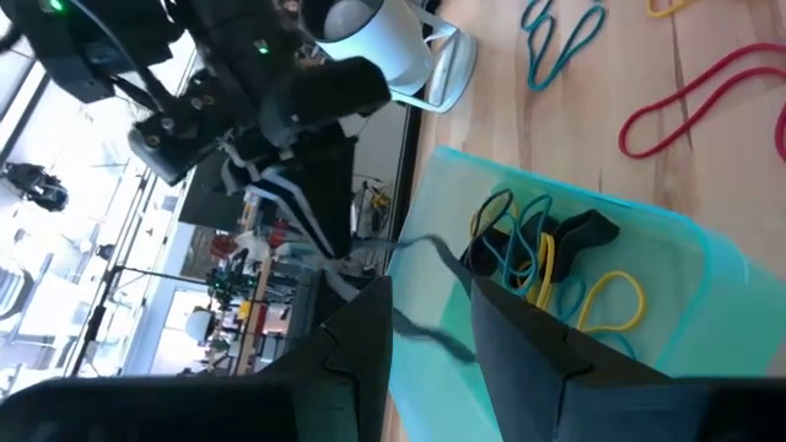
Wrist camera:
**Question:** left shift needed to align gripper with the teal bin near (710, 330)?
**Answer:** no

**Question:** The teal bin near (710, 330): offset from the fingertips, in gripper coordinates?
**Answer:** 9.4 cm to the right, then 2.2 cm down, then 1.5 cm forward

